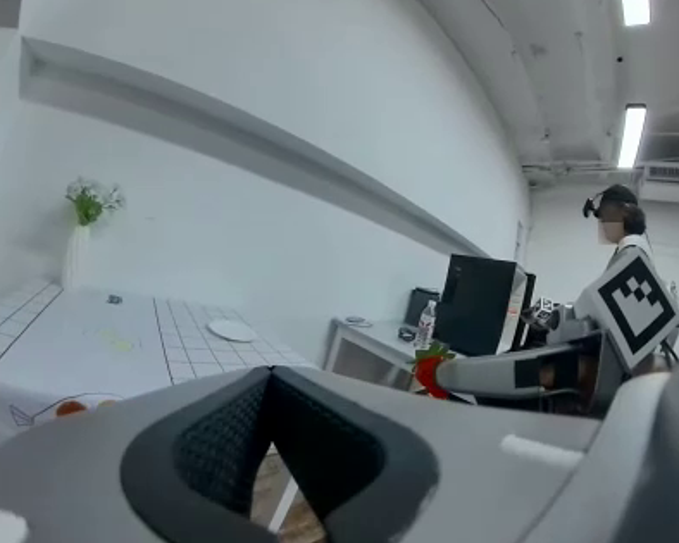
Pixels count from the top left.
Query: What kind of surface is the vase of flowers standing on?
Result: A white tabletop with dark grid lines.
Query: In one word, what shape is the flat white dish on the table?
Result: Round
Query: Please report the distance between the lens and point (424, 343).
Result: 1.23 metres
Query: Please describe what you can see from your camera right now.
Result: I see a white table with dark grid lines, holding a vase of flowers and a flat white dish, beside a white wall. On the right, a robotic arm with a black-and-white marker is near a red object with green on top, and a person wearing a headset is behind it. Further back there is another table with a bottle and a large dark box-shaped object.
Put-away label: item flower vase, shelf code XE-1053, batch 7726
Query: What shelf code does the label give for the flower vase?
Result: The label gives the shelf code XE-1053.
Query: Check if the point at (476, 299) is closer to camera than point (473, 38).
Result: yes
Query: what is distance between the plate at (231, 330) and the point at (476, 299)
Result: 1.18 metres
